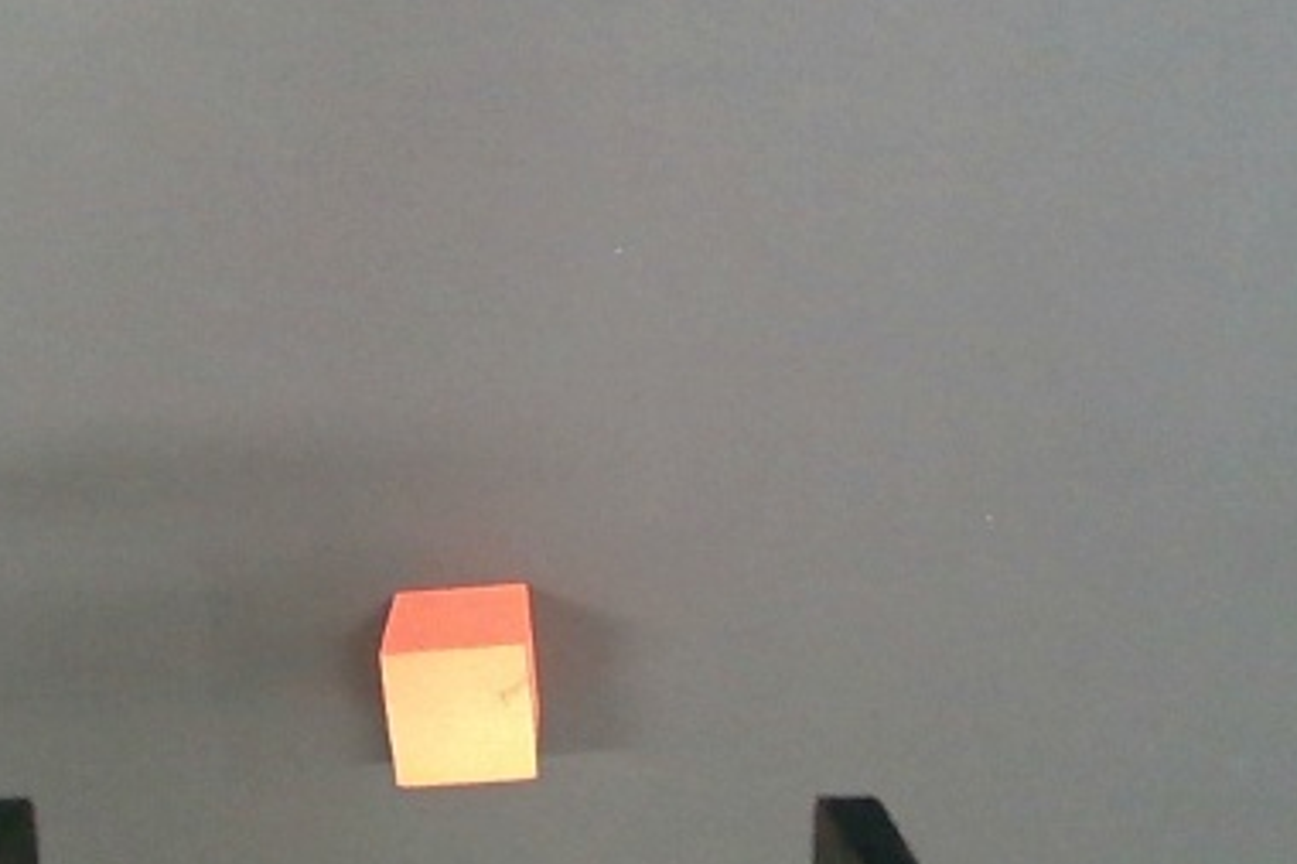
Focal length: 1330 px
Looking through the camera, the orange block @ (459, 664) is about 0.55 meters away.
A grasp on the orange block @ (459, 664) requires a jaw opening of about 0.06 meters.
